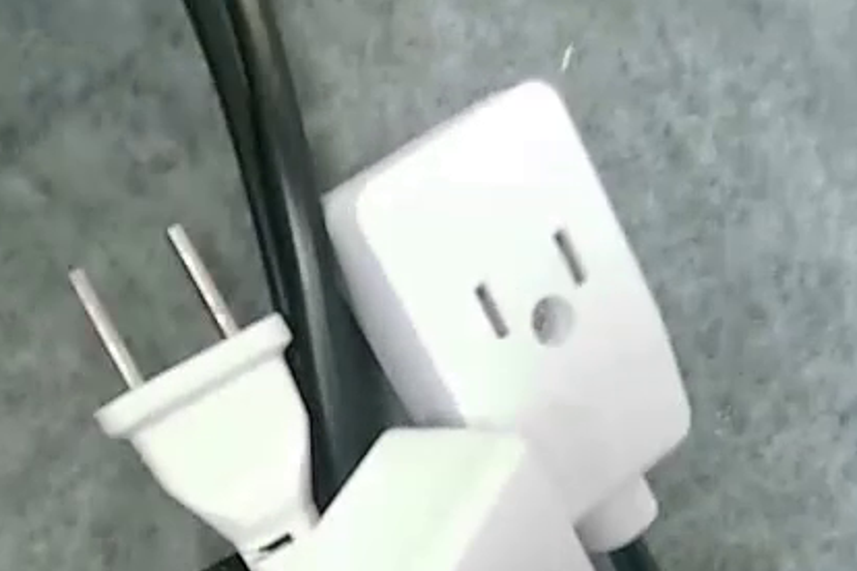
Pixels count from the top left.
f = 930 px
Check whether the plug located at (508, 313) measures more than 0.048m from side to side. Return a boolean.
false

Next: overall length of the plug located at (508, 313). Give it in metres.
0.06m or so.

What's the distance to the plug located at (508, 313) from the camera position (metres)?
Maybe 0.11m.

